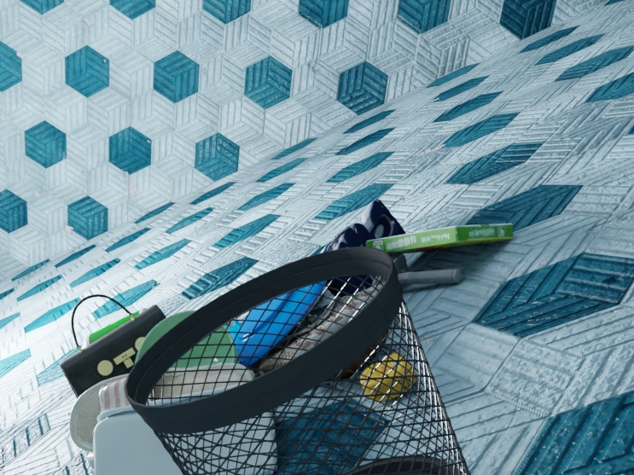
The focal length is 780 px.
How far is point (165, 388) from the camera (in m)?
0.979
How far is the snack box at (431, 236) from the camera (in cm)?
114.5
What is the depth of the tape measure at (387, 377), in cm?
87.6
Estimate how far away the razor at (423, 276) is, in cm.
110.1
